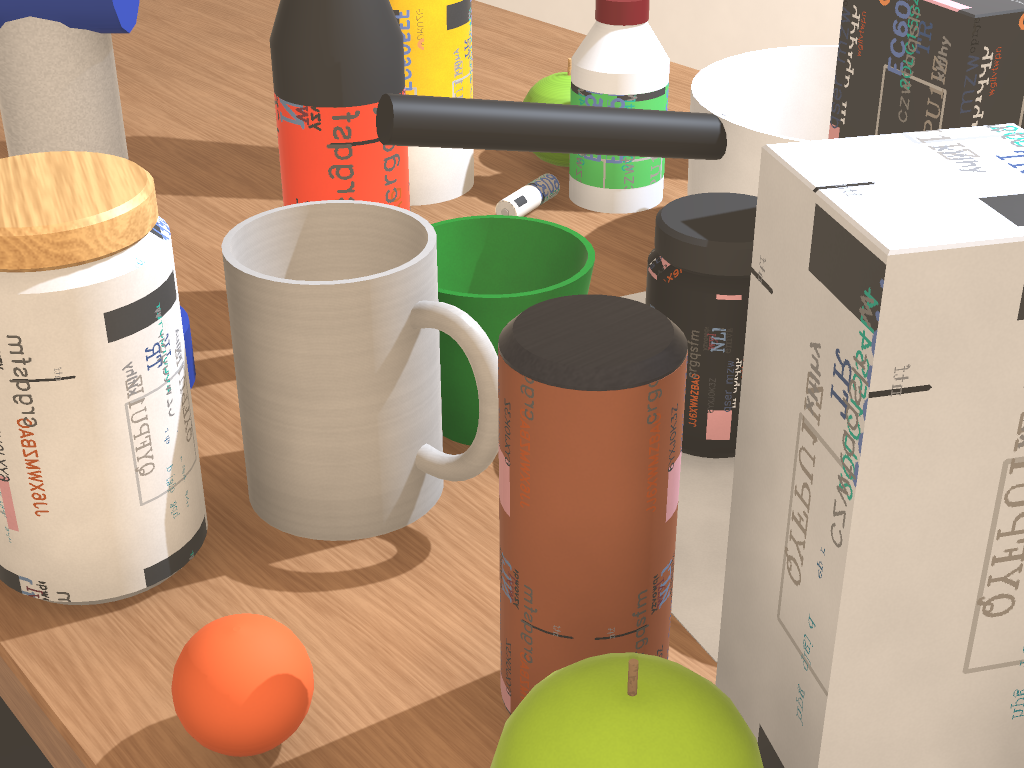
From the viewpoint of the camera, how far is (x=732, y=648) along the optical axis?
1.399ft

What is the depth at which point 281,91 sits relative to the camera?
0.639 meters

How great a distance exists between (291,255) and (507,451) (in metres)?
0.189

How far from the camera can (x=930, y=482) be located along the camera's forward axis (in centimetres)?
33.4

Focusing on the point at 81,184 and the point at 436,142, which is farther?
the point at 436,142

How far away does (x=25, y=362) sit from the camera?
45.2 cm

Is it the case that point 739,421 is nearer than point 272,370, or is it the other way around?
point 739,421

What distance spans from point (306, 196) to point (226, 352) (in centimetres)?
8.4

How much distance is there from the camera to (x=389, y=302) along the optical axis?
19.71 inches

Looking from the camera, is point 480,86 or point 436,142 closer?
point 436,142

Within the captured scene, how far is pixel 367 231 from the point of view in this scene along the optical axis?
55.8 cm

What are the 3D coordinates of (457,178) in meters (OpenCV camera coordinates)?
(-0.032, -0.121, 0.841)

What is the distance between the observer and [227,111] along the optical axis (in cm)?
98.8

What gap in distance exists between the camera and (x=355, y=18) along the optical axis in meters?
0.619

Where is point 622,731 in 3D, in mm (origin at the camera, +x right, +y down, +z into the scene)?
(27, 86, 354)

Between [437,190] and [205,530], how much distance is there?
0.354 meters

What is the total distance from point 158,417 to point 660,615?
7.21 inches
